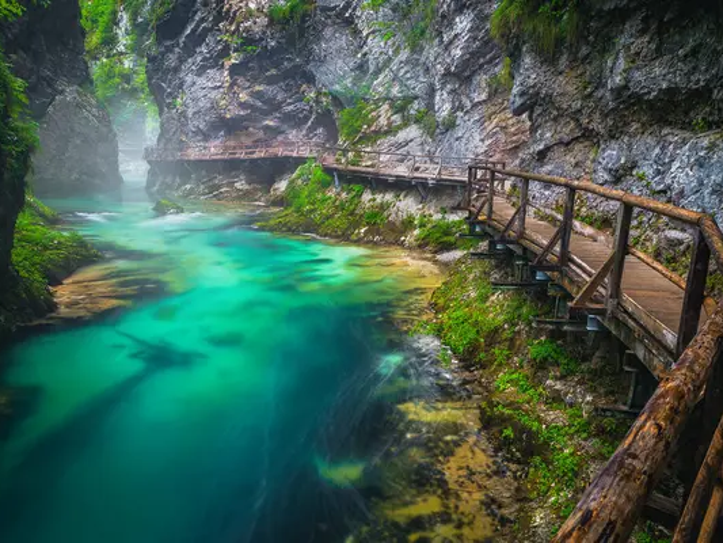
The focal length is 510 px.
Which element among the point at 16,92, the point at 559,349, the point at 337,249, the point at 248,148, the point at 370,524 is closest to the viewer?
the point at 370,524

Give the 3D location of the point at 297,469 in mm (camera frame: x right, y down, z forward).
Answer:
(-847, 2624, 6712)

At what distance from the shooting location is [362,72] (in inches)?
1145

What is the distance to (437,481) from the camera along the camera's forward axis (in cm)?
589

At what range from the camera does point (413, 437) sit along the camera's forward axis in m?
6.85

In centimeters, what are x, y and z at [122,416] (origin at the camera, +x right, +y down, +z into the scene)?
(-382, 231, 806)

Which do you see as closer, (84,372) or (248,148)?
(84,372)

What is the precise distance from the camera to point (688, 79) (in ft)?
26.9

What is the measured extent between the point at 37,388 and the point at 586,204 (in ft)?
35.4

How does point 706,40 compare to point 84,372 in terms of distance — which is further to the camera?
point 84,372

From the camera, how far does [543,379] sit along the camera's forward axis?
7076 millimetres

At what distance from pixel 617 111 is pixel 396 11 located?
20.8 meters

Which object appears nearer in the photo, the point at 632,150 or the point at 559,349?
the point at 559,349

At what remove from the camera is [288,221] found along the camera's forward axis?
81.2 feet

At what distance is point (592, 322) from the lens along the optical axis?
5.22 m

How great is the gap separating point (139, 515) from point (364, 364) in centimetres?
462

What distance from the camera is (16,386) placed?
8625 millimetres

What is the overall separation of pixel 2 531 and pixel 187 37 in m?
41.0

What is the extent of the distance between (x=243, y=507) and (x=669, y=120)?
29.3 feet

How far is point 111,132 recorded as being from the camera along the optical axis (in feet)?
142

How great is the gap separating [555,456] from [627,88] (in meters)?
7.24

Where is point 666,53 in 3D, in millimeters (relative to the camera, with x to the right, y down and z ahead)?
(5278, -3764, 8755)

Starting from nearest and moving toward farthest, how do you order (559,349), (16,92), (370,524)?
(370,524) < (559,349) < (16,92)
